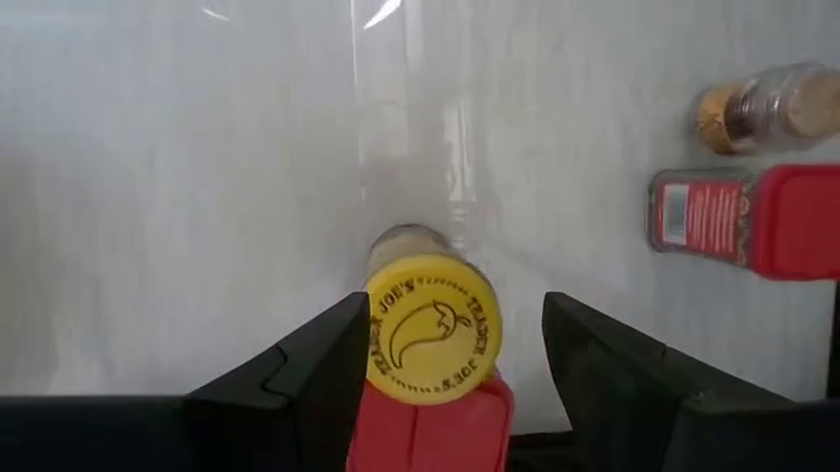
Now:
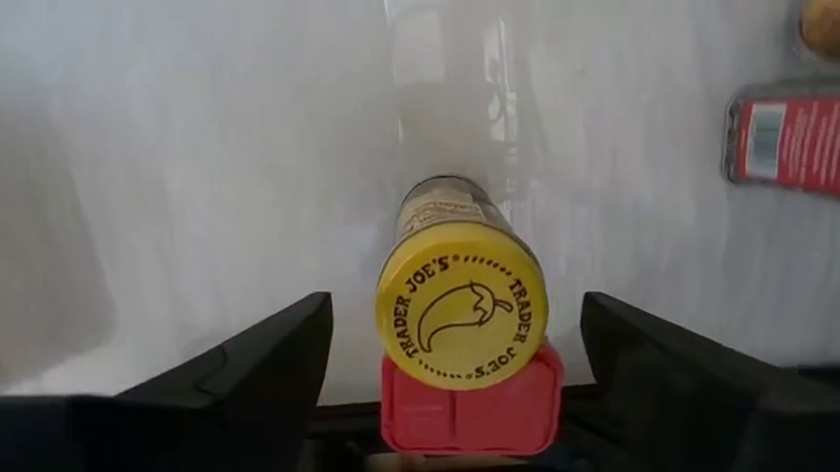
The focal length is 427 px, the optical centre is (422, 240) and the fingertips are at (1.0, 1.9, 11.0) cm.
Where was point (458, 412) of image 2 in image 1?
[419, 434]
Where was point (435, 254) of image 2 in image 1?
[402, 278]
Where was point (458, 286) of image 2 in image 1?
[423, 305]
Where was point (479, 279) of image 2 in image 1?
[441, 299]
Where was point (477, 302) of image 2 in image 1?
[440, 319]
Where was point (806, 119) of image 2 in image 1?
[703, 199]
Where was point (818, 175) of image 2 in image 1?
[714, 243]
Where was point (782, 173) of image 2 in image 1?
[689, 241]
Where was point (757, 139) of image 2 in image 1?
[670, 213]
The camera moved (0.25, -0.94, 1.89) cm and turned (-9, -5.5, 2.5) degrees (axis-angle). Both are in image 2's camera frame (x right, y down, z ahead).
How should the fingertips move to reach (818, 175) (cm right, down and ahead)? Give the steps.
Same point in image 1: (714, 243)
Lens distortion: small
Corrected for the turn = (714, 243) rotated by (9, 5.5, -2.5) degrees = (782, 158)
Disparity in x = 782 - 818 = -36 px
Pixels from centre = 782 - 422 = 360 px
Depth = (focal length * move right - pixels from centre * move ahead) / disparity = (427 * 0.25 - 360 * 1.89) / (-36) = (106.75 - 680.4) / (-36) = -573.65 / (-36) = 15.9 cm
Right of the camera ≈ 14.9 cm
Down from the camera ≈ -2.5 cm
From the fingertips = (right, down, depth) - fingertips = (14.9, -2.5, 15.9) - (1.0, 1.9, 11.0) = (13.9, -4.4, 4.9) cm
If I closed now, would that point be between the fingertips? no
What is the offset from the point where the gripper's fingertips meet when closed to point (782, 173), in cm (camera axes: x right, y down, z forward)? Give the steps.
Same point in image 1: (689, 241)
Lens distortion: small, but the shift is too small to rely on once the turn is undone
Depth by eye ≈ 16.9 cm
Right of the camera ≈ 14.5 cm
Down from the camera ≈ -2.7 cm
From the fingertips = (right, down, depth) - fingertips = (14.5, -2.7, 16.9) - (1.0, 1.9, 11.0) = (13.5, -4.6, 5.9) cm
If I closed now, would that point be between the fingertips? no
